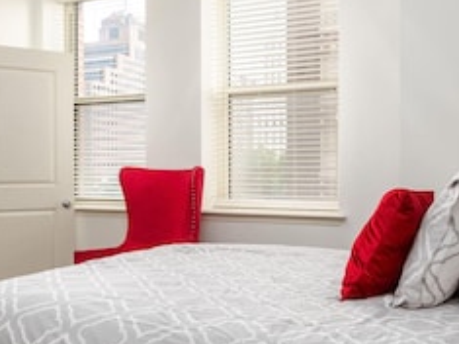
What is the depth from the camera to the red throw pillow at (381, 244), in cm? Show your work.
Opposite edges: (407, 188), (359, 300)
True span across the view: about 34.3 cm
Span in pixels = sqrt((407 - 359)^2 + (300 - 188)^2) = 122 px
Focal length: about 570 px
Depth = focal length * true span / span in pixels = 570 * 34.3 / 122 = 160.3 cm
